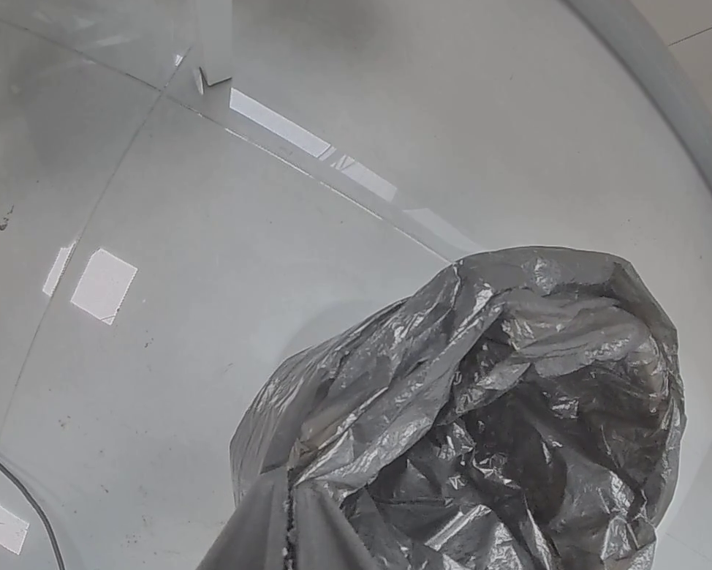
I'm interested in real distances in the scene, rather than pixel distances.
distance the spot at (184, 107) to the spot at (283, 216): 0.142 m.
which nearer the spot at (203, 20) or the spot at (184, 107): The spot at (203, 20).
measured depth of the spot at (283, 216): 0.351 m.
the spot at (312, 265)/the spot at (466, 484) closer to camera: The spot at (466, 484).
